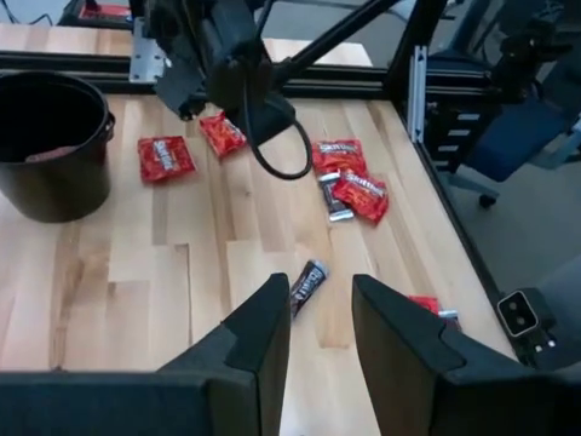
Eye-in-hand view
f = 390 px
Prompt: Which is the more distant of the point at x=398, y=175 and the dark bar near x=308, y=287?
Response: I think the point at x=398, y=175.

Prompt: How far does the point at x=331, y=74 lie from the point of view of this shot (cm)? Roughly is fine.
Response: 70cm, roughly.

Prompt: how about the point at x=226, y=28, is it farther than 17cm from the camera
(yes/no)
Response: Yes.

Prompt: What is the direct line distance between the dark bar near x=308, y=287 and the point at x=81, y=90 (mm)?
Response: It's about 337mm.

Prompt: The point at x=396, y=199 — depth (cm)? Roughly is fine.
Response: 57cm.

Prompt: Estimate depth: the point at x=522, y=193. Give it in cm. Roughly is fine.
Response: It's roughly 189cm from the lens.

